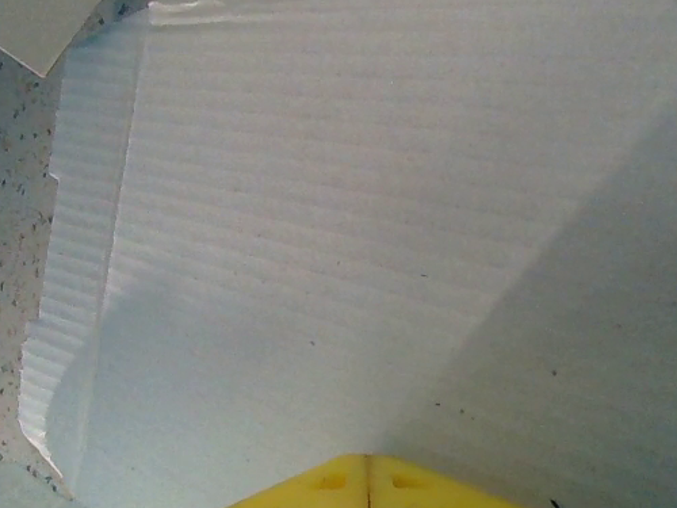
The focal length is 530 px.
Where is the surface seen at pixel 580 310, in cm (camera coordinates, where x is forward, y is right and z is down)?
(7.8, 3.6, 0.9)

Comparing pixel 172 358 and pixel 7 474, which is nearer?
pixel 172 358

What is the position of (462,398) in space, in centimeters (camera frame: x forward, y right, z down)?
(8.6, 2.1, 2.4)

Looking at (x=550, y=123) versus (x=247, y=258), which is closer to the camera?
(x=550, y=123)

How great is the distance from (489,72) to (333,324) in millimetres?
52

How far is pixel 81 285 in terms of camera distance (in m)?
0.143

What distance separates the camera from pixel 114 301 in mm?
136

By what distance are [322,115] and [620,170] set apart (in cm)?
5.5

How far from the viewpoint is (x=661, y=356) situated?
7.1 centimetres

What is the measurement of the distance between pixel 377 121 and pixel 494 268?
0.035 metres

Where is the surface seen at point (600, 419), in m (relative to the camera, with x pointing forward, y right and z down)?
(0.075, 0.039, 0.024)

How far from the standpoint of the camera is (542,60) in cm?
8.3

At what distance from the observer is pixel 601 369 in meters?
0.075

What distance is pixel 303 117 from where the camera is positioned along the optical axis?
0.107 meters

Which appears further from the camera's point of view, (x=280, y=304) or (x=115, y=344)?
(x=115, y=344)

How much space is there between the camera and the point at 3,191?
16.7 centimetres

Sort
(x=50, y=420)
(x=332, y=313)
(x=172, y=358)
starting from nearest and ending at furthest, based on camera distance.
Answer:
1. (x=332, y=313)
2. (x=172, y=358)
3. (x=50, y=420)

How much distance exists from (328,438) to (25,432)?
10.6 centimetres

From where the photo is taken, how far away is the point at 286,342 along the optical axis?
106mm

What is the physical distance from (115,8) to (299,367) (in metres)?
0.106

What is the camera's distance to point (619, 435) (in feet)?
0.240

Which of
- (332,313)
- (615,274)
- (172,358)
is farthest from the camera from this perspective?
(172,358)

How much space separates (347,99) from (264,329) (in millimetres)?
48
